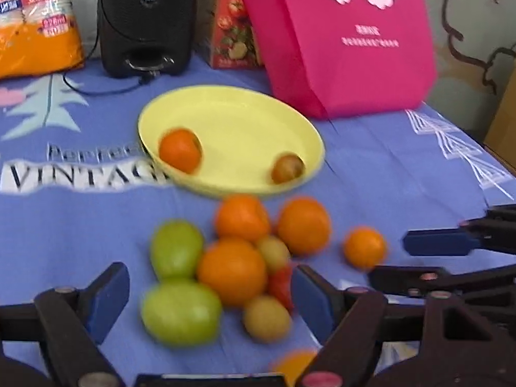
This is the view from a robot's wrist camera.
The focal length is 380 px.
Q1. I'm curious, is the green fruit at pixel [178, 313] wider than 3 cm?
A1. yes

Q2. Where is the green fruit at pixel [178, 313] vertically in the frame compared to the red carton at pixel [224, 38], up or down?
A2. down

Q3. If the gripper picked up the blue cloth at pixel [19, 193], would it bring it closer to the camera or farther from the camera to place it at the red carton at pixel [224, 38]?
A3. farther

